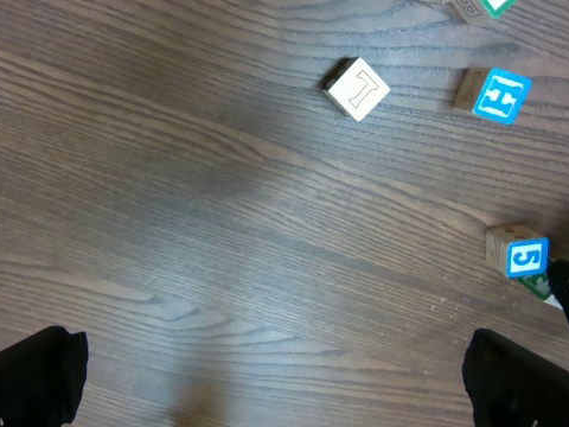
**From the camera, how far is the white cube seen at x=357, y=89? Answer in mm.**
253 millimeters

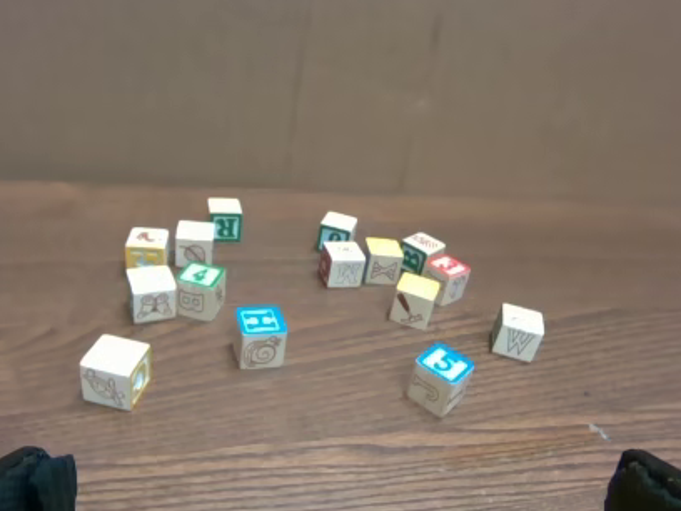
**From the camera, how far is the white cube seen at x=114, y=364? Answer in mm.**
310 millimeters

